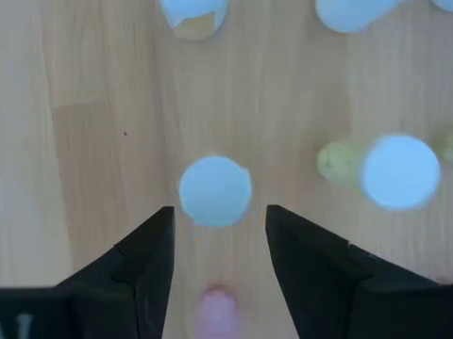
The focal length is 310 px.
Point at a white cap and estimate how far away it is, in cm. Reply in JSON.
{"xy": [400, 164], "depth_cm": 10.7}
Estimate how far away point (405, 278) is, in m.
0.06
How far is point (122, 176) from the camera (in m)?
0.22
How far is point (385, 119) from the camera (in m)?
0.17
